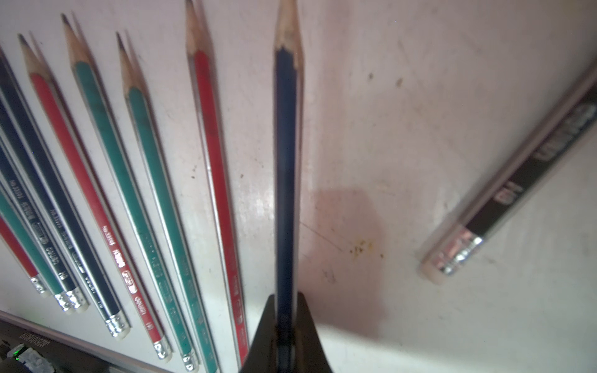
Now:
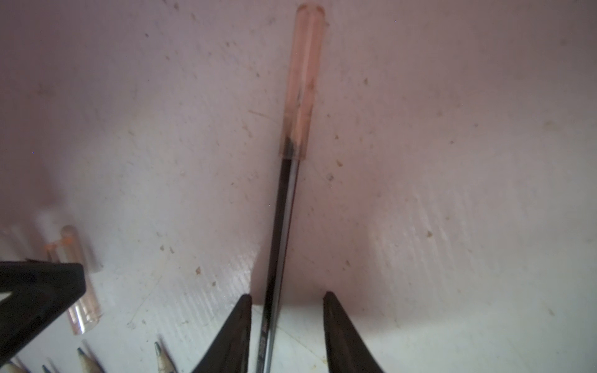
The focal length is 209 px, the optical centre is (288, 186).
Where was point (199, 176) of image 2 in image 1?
out of view
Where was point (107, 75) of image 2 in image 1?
out of view
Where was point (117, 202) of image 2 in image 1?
out of view
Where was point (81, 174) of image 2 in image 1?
out of view
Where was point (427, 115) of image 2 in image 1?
out of view
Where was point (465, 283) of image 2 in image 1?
out of view
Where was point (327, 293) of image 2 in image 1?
moved
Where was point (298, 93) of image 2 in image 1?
out of view
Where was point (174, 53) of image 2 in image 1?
out of view
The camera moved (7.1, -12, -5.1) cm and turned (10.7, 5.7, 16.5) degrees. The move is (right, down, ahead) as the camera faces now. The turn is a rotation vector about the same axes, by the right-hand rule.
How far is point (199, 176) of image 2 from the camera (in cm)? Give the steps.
Match in image 1: out of view, so can't triangulate
Depth by eye ~ 9.2 cm
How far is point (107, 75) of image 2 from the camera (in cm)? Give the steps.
Match in image 1: out of view, so can't triangulate
Depth by eye ~ 8.8 cm
